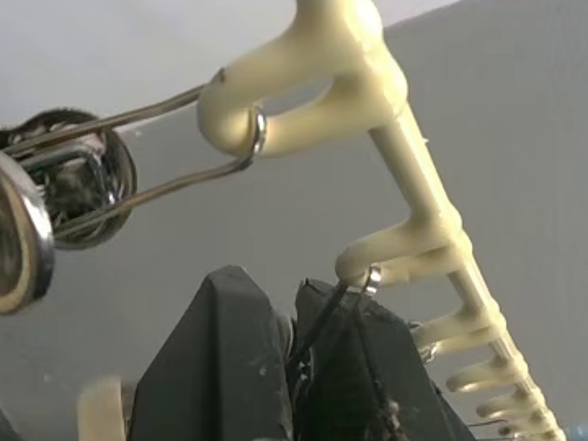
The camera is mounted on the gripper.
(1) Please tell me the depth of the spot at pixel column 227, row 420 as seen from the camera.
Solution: 2.4 in
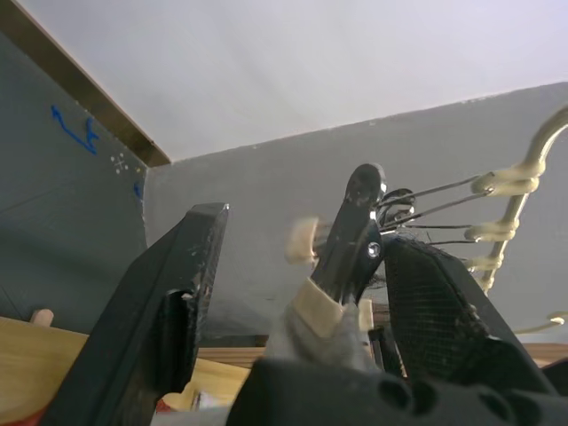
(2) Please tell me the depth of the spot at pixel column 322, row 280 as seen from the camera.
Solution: 4.1 in
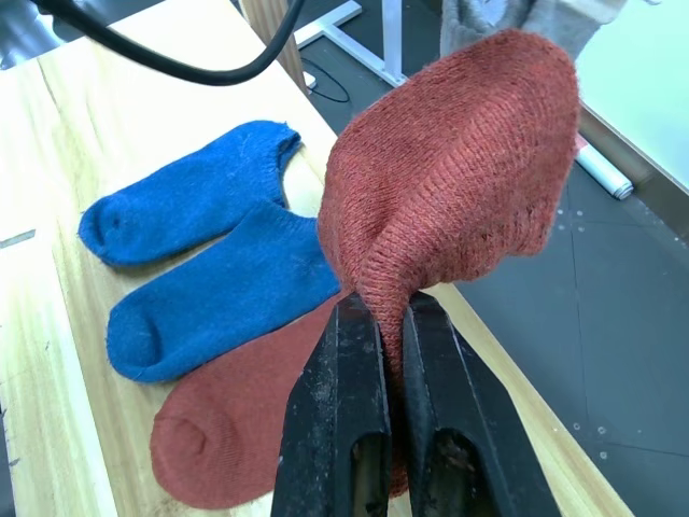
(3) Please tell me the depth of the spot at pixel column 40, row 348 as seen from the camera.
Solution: 10.8 in
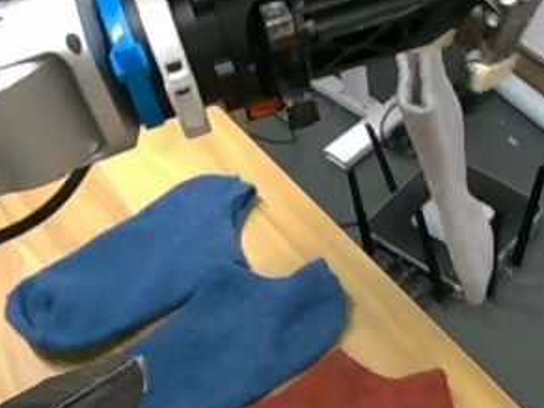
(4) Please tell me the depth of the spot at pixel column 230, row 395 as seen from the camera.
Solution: 15.7 in
